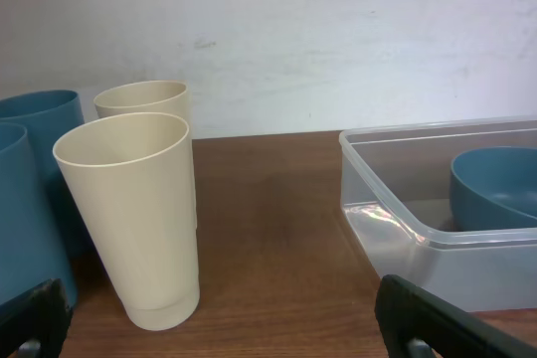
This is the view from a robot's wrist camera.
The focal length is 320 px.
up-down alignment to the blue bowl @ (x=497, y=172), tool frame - Down by 8.0 cm.
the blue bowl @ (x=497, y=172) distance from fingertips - 41.1 cm.
